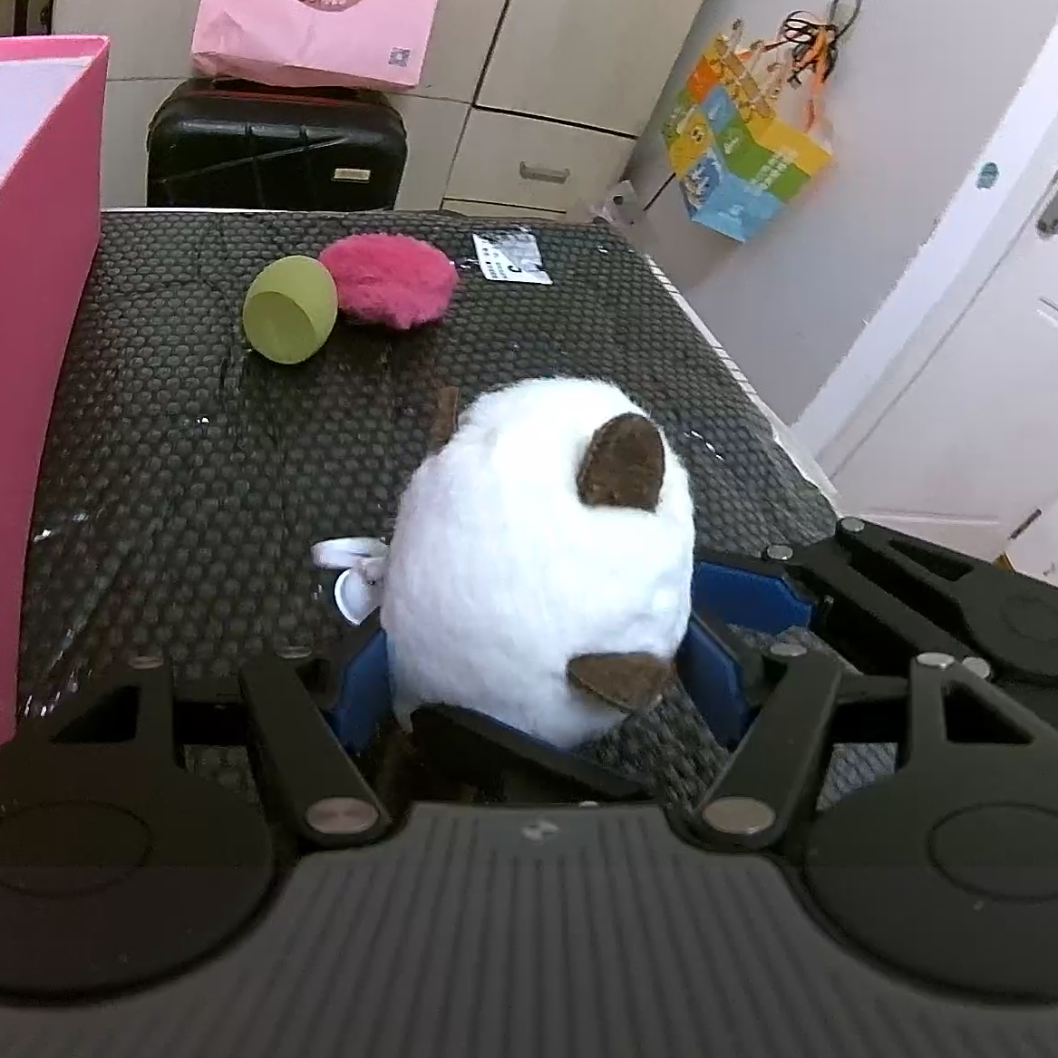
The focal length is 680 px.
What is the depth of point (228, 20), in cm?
65.5
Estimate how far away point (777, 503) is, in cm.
32.1
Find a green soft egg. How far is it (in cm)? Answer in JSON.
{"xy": [286, 310], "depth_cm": 25.6}
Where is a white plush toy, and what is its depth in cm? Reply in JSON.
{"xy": [541, 563], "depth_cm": 11.6}
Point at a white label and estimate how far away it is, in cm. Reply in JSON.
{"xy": [514, 257], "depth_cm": 38.3}
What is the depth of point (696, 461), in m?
0.318
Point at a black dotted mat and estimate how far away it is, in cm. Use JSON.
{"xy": [163, 445], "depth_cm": 22.3}
